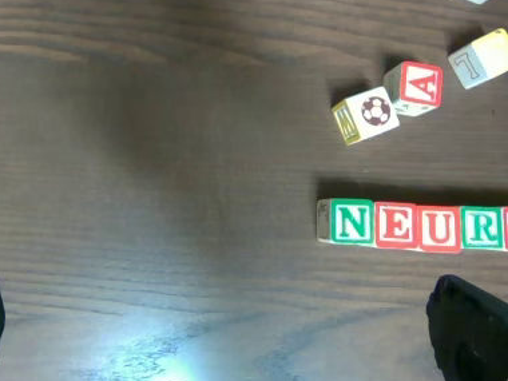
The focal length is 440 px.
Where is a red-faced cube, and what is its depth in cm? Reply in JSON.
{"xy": [415, 79], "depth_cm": 30.5}
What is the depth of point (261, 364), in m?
0.295
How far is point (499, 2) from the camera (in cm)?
35.5
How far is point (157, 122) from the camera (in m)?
0.318
